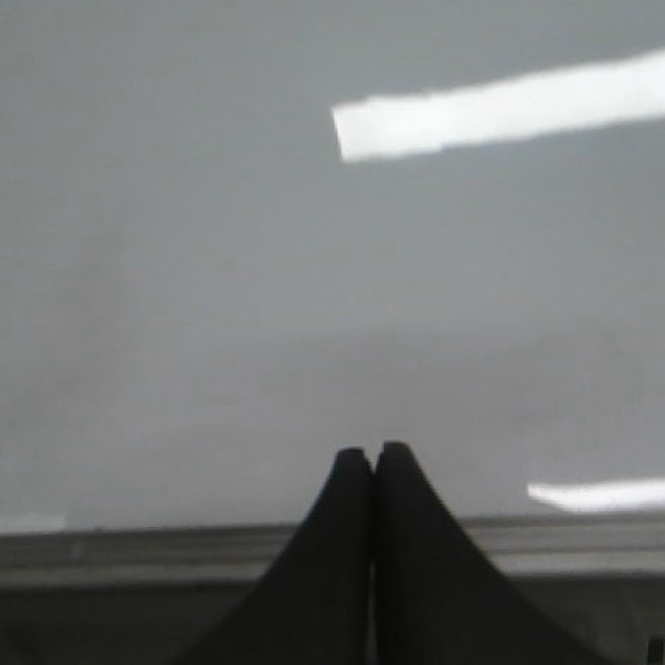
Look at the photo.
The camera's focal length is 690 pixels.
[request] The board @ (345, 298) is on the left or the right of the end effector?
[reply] left
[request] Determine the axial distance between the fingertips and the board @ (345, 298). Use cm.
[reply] 12.4 centimeters
